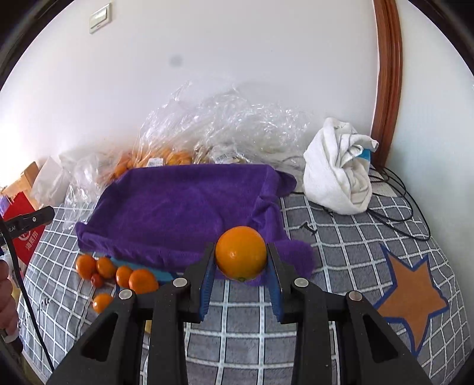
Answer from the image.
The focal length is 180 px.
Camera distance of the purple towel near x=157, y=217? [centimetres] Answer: Around 30.3 cm.
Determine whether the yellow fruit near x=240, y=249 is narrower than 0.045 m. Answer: yes
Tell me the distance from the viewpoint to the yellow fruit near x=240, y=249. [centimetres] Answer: 9.8 cm from the camera.
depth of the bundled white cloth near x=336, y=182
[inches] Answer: Somewhere near 10.0 in.
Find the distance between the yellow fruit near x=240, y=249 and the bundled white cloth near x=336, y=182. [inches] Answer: Roughly 8.7 in in a straight line.
